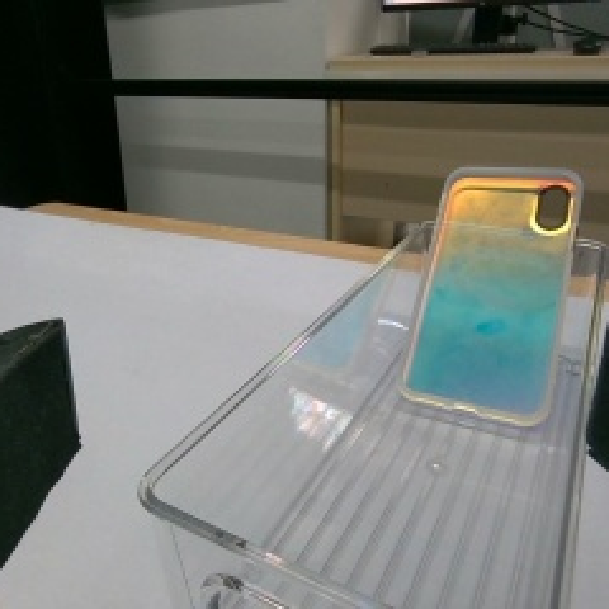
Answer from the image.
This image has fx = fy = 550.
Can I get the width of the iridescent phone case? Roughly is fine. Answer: 7 centimeters
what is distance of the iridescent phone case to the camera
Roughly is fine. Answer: 29 centimeters
